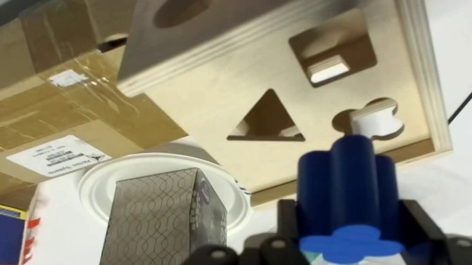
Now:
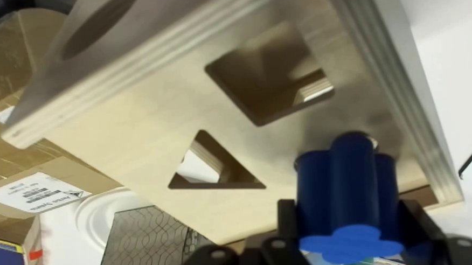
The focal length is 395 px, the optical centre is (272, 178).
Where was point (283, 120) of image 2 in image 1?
[333, 83]
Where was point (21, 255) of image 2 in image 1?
[23, 221]
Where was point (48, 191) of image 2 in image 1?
[71, 154]
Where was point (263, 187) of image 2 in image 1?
[303, 140]
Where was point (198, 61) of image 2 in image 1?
[285, 34]
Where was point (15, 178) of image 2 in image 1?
[45, 140]
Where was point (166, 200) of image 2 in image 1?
[220, 150]
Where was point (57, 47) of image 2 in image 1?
[149, 17]
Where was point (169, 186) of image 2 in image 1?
[228, 137]
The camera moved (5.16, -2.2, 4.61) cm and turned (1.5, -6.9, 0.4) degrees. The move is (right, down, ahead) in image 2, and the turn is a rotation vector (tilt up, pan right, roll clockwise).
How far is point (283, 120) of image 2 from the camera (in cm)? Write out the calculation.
Same point in image 1: (333, 83)
Lens distortion: small
With the camera's turn undone = (333, 83) rotated by (-1.5, 6.9, -0.4) degrees = (382, 91)
Disparity in x = 382 - 283 = 99 px
Pixels from centre = 382 - 272 = 110 px
Depth = (focal length * move right - pixels from centre * move ahead) / disparity = (395 * 5.16 - 110 * 4.61) / 99 = (2038.2 - 507.1) / 99 = 1531.1 / 99 = 15.5 cm
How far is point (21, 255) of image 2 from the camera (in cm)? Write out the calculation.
Same point in image 1: (23, 221)
Lens distortion: small
With the camera's turn undone = (23, 221) rotated by (-1.5, 6.9, -0.4) degrees = (85, 230)
Disparity in x = 85 - 21 = 64 px
Pixels from centre = 85 - 272 = -187 px
Depth = (focal length * move right - pixels from centre * move ahead) / disparity = (395 * 5.16 - (-187) * 4.61) / 64 = (2038.2 - (-862.07)) / 64 = 2900.27 / 64 = 45.3 cm
